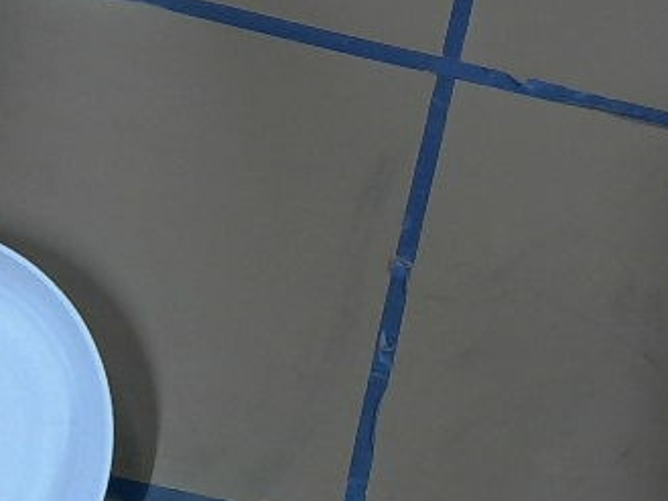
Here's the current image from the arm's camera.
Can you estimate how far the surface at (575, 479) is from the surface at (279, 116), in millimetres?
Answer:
229 millimetres
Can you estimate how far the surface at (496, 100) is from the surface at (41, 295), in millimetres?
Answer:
241 millimetres
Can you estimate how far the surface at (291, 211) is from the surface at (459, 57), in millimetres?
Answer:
119 millimetres
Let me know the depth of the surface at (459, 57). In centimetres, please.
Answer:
48.4 centimetres
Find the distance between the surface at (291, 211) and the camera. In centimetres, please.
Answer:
46.7 centimetres
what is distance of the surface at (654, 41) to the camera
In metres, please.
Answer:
0.490 metres
